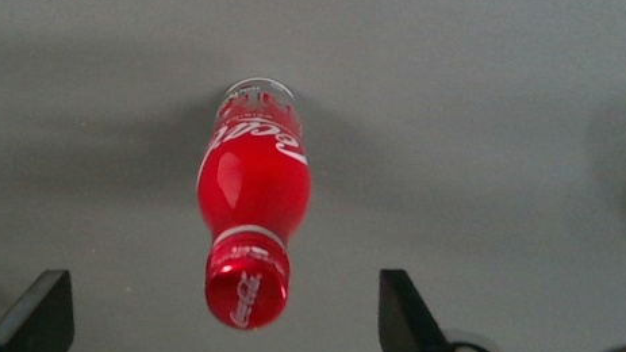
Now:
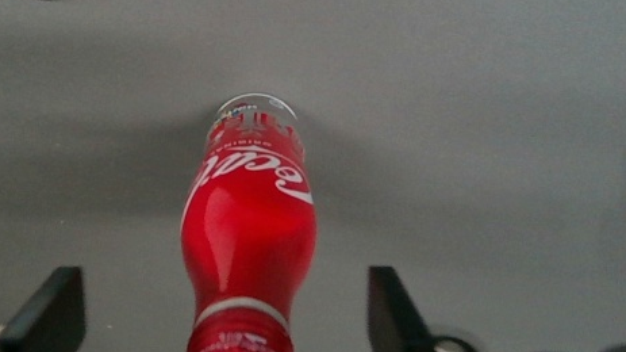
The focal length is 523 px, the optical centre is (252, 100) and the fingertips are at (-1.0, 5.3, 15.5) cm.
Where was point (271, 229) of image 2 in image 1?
[271, 179]
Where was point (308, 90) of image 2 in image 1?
[306, 75]
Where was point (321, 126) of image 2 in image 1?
[318, 108]
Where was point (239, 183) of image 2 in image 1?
[245, 145]
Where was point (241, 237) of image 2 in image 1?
[246, 185]
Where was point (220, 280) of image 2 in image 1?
[231, 215]
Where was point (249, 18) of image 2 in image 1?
[253, 11]
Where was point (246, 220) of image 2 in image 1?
[251, 172]
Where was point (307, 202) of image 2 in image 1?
[302, 162]
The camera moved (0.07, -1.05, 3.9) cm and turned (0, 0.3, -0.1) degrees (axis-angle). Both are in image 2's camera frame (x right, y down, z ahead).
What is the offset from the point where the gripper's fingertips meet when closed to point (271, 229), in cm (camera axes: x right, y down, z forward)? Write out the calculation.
Same point in image 1: (271, 179)
Lens distortion: small
With the camera's turn undone = (271, 179) rotated by (0, -0.3, 0.1) degrees = (268, 179)
Disparity in y = 179 − 229 = -50 px
Pixels from centre = 179 − 100 = 79 px
Depth = (focal length × move down − pixels from centre × move ahead) ÷ disparity = (523 × (-1.05) − 79 × 3.9) ÷ (-50) = (-549.15 − 308.1) ÷ (-50) = -857.25 ÷ (-50) = 17.1 cm
Right of the camera = (x − centre x) × depth ÷ focal length = (271 − 252) × 17.1 ÷ 523 = 0.6 cm
Down from the camera = (y − centre y) × depth ÷ focal length = (229 − 100) × 17.1 ÷ 523 = 4.2 cm
From the fingertips = (right, down, depth) − fingertips = (0.6, 4.2, 17.1) − (-1.0, 5.3, 15.5) = (1.6, -1.1, 1.6) cm
Between the fingers? no
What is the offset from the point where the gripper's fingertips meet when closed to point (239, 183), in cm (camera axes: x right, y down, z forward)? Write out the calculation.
Same point in image 1: (245, 145)
Lens distortion: small
With the camera's turn undone = (245, 145) rotated by (0, -0.3, 0.1) degrees = (242, 145)
Disparity in y = 145 − 183 = -38 px
Pixels from centre = 145 − 100 = 45 px
Depth = (focal length × move down − pixels from centre × move ahead) ÷ disparity = (523 × (-1.05) − 45 × 3.9) ÷ (-38) = (-549.15 − 175.5) ÷ (-38) = -724.65 ÷ (-38) = 19.1 cm
Right of the camera = (x − centre x) × depth ÷ focal length = (239 − 252) × 19.1 ÷ 523 = -0.5 cm
Down from the camera = (y − centre y) × depth ÷ focal length = (183 − 100) × 19.1 ÷ 523 = 3.0 cm
From the fingertips = (right, down, depth) − fingertips = (-0.5, 3.0, 19.1) − (-1.0, 5.3, 15.5) = (0.5, -2.3, 3.6) cm
Between the fingers? no
